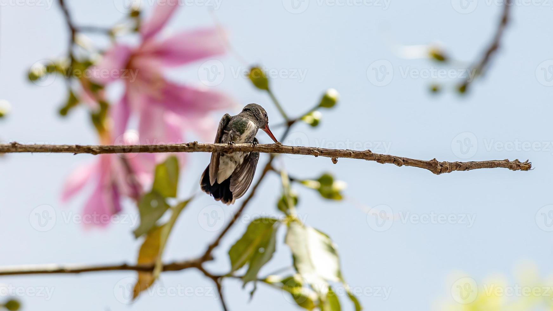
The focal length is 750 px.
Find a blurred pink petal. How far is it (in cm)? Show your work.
Pixel: (186, 47)
Edges: (140, 54), (223, 40)
Apparent size = sqrt((223 - 140)^2 + (54 - 40)^2) = 84 px
Actual size ≈ 7.1 cm
Distance from the camera = focal length * actual size / apparent size = 750 * 7.1 / 84 = 63.4 cm
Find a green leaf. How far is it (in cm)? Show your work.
Pixel: (154, 251)
Edges: (134, 298), (188, 199)
Apparent size = sqrt((188 - 134)^2 + (298 - 199)^2) = 113 px
Actual size ≈ 9.0 cm
Distance from the camera = focal length * actual size / apparent size = 750 * 9.0 / 113 = 59.7 cm
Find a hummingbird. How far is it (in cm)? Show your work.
Pixel: (237, 163)
Edges: (217, 200), (255, 103)
Apparent size = sqrt((255 - 217)^2 + (200 - 103)^2) = 104 px
Actual size ≈ 6.5 cm
Distance from the camera = focal length * actual size / apparent size = 750 * 6.5 / 104 = 46.9 cm
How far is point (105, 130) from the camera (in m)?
0.656
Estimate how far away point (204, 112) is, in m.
0.644
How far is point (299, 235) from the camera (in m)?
0.559
